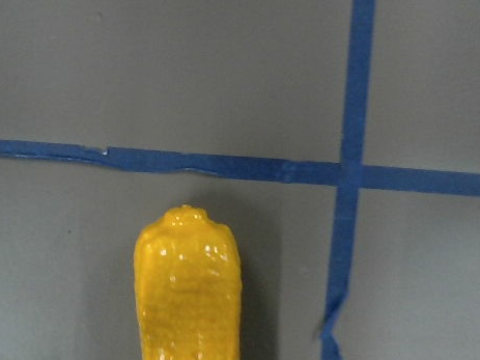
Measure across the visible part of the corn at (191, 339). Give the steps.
Real size ~ 3.6 cm
Opposite edges: (141, 339), (238, 339)
Apparent size = 238 - 141 = 97 px
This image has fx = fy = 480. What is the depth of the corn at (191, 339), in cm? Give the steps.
Depth = focal length * real size / apparent size = 480 * 3.6 / 97 = 17.8 cm
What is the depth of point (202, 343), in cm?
17.3
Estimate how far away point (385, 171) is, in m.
0.204
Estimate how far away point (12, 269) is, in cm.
20.9
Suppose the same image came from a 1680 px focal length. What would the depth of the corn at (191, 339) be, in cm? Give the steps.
Depth = focal length * real size / apparent size = 1680 * 3.6 / 97 = 62.4 cm
